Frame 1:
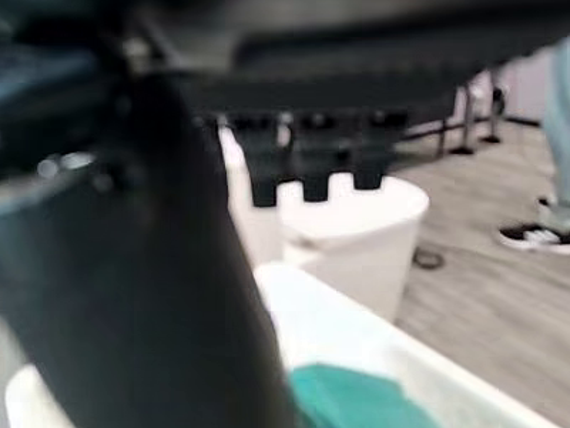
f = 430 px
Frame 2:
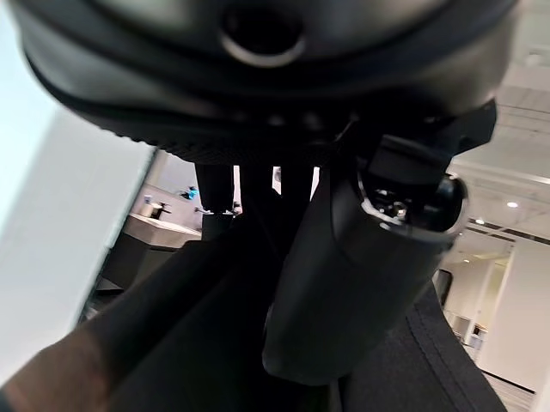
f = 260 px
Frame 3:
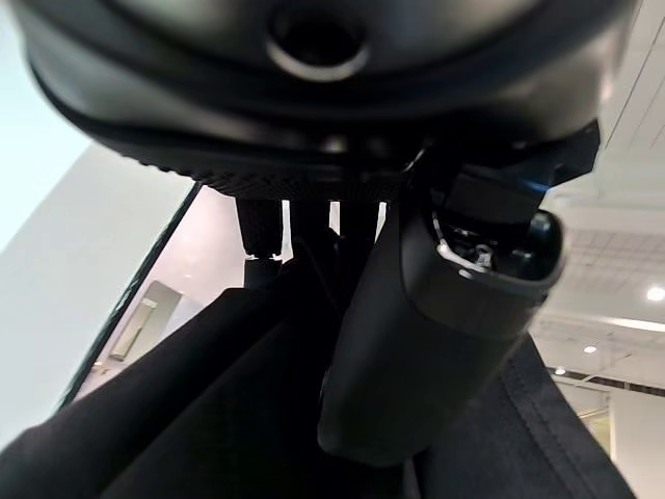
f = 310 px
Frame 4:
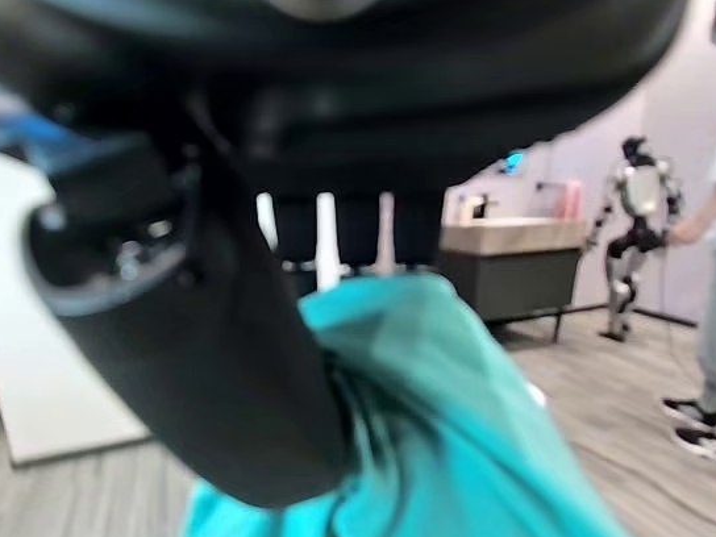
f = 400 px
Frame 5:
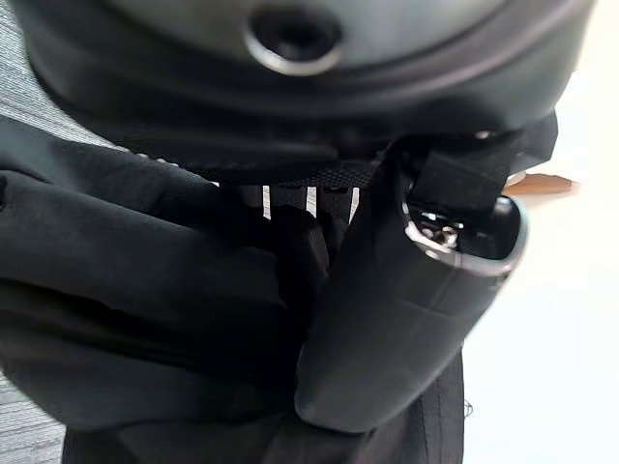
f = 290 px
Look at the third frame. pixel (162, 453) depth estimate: 6.8 centimetres
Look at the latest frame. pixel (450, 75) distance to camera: 4.5 centimetres
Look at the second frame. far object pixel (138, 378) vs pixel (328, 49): pixel (138, 378)
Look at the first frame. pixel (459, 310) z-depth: 109.1 centimetres
